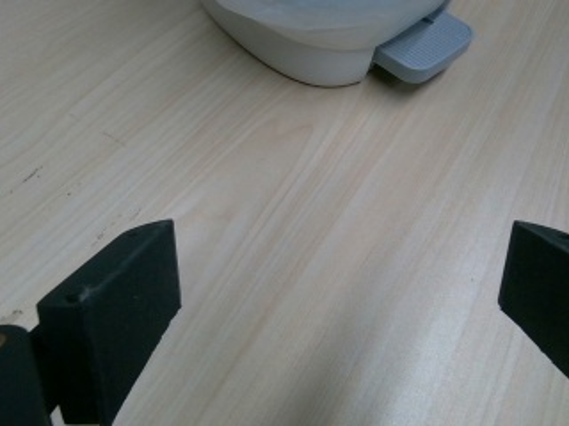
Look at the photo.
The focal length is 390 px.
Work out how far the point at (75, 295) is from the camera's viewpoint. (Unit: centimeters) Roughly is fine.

7 centimetres

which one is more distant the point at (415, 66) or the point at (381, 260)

The point at (415, 66)

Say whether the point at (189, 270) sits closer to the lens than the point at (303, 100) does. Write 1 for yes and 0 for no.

1

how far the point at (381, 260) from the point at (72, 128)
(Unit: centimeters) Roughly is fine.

20 centimetres

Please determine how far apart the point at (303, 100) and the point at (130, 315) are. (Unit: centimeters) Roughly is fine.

21 centimetres

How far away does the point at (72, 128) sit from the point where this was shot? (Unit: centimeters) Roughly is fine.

24 centimetres

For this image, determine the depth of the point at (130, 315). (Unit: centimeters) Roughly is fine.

8 centimetres

